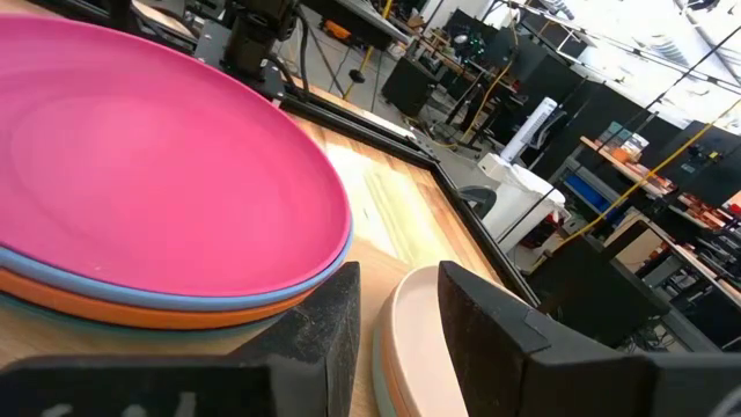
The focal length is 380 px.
Does the orange plate near (67, 302) lie left or right of the jaws? -> left
The orange plate near (67, 302): how far above or below the gripper axis, as the wrist camera sees it? -> down: 1.1 cm
